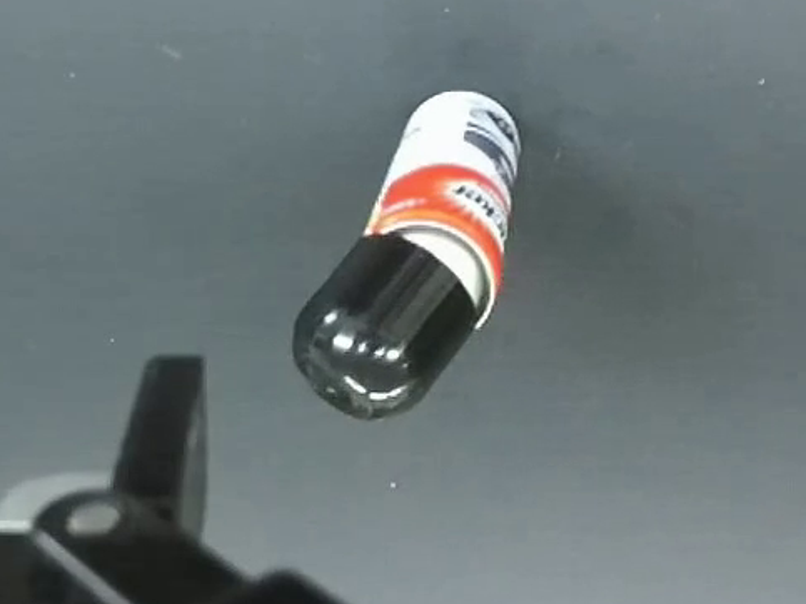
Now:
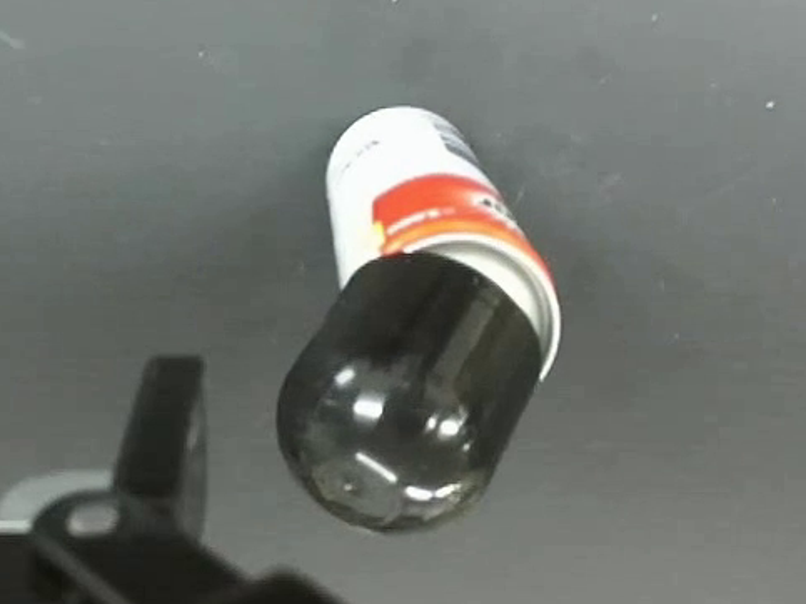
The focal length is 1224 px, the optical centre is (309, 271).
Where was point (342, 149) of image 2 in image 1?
[410, 123]
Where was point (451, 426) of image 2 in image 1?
[390, 354]
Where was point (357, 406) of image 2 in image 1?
[337, 339]
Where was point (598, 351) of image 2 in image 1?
[628, 276]
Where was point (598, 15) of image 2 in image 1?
[609, 17]
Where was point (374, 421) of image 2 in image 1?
[347, 352]
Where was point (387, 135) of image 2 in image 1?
[428, 123]
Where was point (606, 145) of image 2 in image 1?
[624, 117]
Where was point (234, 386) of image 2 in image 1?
hidden
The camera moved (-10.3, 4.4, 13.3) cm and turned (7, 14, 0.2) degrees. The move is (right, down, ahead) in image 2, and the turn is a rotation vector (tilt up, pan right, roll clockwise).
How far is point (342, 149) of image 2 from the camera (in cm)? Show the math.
In image 1: (410, 123)
Lens distortion: small
With the camera's turn undone = (410, 123) rotated by (-7, -14, -0.2) degrees = (109, 273)
Disparity in x = 109 - 342 = -233 px
Pixels from centre = 109 - 309 = -200 px
Depth = (focal length * move right - pixels from centre * move ahead) / disparity = (1224 * (-10.3) - (-200) * 13.3) / (-233) = (-12607.2 - (-2660)) / (-233) = -9947.2 / (-233) = 42.7 cm
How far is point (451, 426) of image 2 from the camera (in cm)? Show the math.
In image 1: (390, 354)
Lens distortion: small
With the camera's turn undone = (390, 354) rotated by (-7, -14, -0.2) degrees = (88, 509)
Disparity in x = 88 - 451 = -363 px
Pixels from centre = 88 - 309 = -221 px
Depth = (focal length * move right - pixels from centre * move ahead) / disparity = (1224 * (-10.3) - (-221) * 13.3) / (-363) = (-12607.2 - (-2939.3)) / (-363) = -9667.9 / (-363) = 26.6 cm
